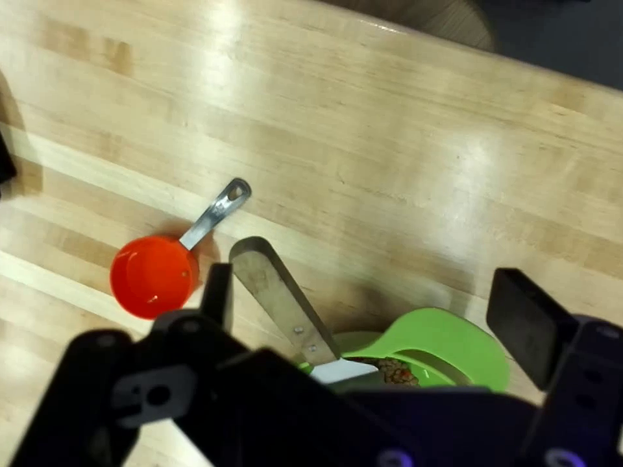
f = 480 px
In this image, the depth of the red measuring cup at (152, 278) is roughly 17.4 in.
Looking at the wooden handle at (282, 299) and the surface at (187, 231), what sits nearer the lens is the wooden handle at (282, 299).
The photo places the surface at (451, 407) at a depth of 3.7 in.
Relative to the surface at (290, 281), the surface at (54, 41) is further back by 4.2 in.
In this image, the depth of the surface at (411, 308) is roughly 16.4 in.
